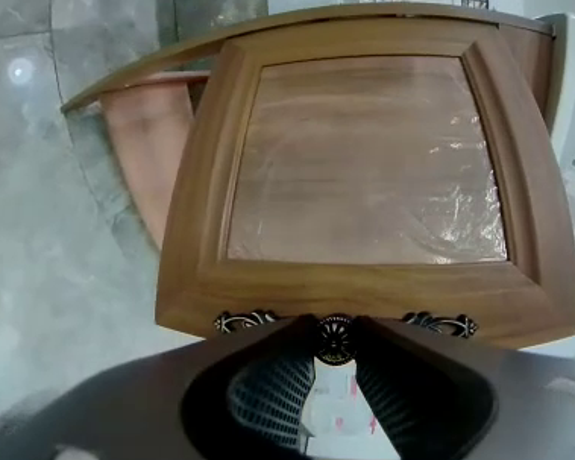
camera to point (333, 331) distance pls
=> Looks like 101 mm.
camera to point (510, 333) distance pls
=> Looks like 90 mm.
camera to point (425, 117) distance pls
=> Looks like 127 mm.
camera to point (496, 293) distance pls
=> Looks like 98 mm.
